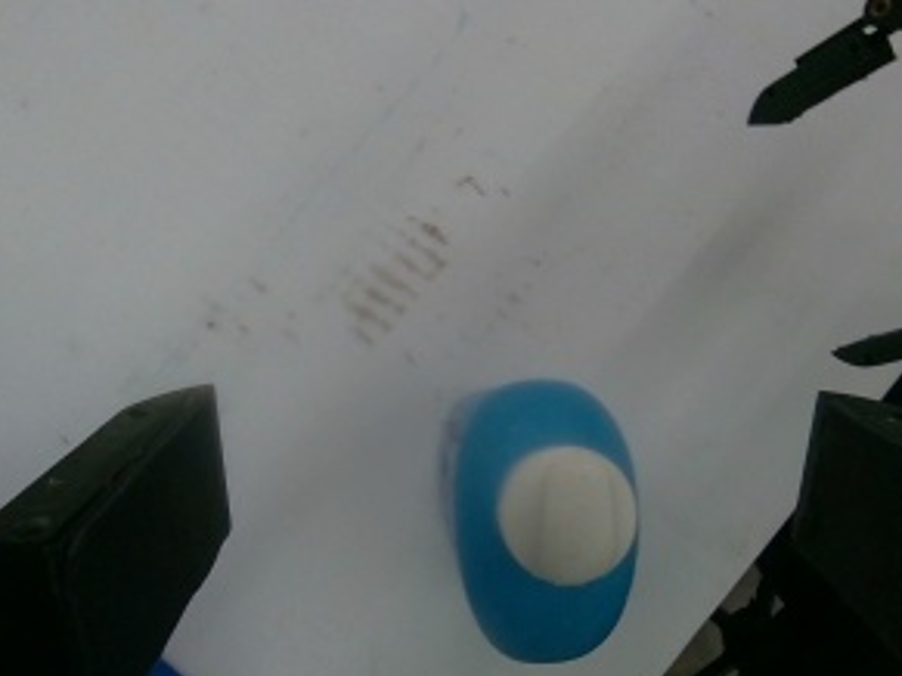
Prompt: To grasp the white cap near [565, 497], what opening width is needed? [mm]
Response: 31 millimeters.

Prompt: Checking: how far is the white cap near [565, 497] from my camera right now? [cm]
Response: 15.2 centimeters.

